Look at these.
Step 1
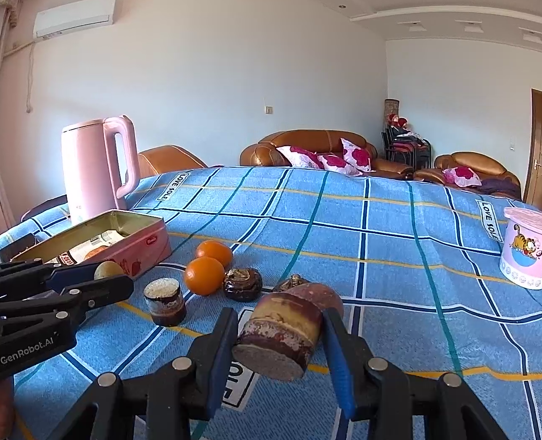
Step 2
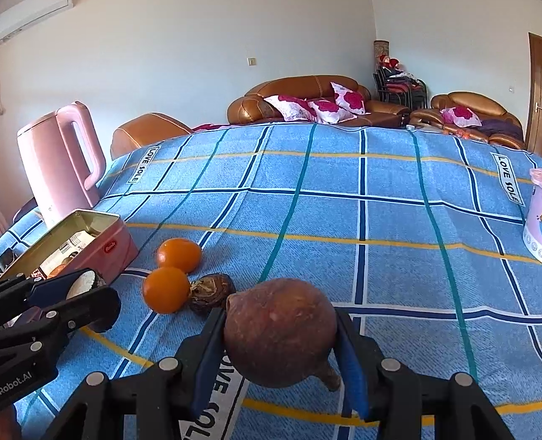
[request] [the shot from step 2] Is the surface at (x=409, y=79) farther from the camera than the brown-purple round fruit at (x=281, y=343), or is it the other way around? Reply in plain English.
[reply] the surface at (x=409, y=79)
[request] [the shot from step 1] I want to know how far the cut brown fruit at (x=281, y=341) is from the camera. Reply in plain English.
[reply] Maybe 0.09 meters.
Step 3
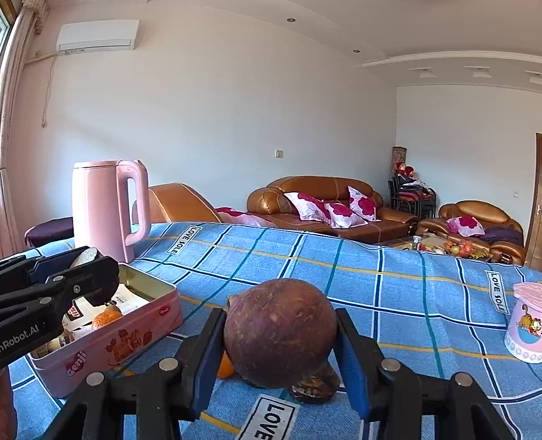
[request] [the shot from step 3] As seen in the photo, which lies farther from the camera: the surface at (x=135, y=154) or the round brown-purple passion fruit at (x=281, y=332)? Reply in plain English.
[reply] The more distant is the surface at (x=135, y=154).
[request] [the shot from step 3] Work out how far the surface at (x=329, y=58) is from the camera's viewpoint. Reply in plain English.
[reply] Estimated at 3.08 meters.
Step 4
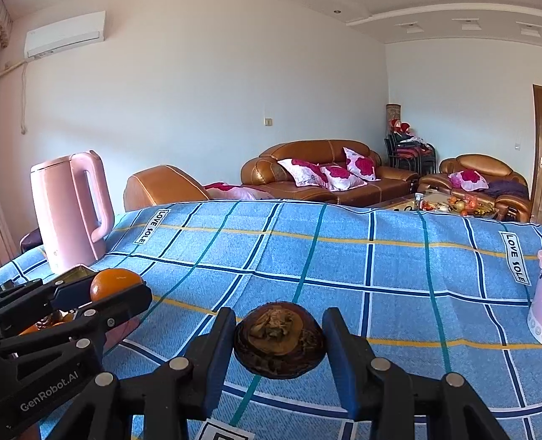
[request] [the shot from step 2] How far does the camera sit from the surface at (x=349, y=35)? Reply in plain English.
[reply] Close to 3.00 meters.
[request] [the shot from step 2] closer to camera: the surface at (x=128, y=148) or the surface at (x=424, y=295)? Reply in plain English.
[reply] The surface at (x=424, y=295) is closest.
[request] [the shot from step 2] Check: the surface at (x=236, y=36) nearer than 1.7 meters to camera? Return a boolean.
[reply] false
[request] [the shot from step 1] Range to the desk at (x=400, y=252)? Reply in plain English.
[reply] Around 0.29 meters.
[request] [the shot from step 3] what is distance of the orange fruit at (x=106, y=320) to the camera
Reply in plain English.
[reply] 0.22 meters.
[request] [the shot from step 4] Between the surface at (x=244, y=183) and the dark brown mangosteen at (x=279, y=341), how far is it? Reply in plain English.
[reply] Looks like 2.56 meters.
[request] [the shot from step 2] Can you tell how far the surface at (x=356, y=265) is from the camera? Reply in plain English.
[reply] Roughly 0.20 meters.
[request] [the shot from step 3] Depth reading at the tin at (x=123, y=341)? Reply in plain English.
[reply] About 0.21 meters from the camera.
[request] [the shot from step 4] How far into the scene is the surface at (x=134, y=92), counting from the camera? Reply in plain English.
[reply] 1.91 meters.
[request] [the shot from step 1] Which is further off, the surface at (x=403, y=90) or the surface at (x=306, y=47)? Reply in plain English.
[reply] The surface at (x=403, y=90) is deeper.
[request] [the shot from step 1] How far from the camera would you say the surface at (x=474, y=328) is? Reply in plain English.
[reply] It's about 0.15 meters away.
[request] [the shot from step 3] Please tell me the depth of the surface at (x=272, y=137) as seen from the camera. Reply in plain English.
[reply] Maybe 2.84 meters.
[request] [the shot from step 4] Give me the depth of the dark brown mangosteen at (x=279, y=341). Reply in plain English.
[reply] I'd estimate 0.10 meters.
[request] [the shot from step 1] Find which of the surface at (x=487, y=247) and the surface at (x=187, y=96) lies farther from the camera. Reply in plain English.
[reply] The surface at (x=187, y=96) is the farther one.
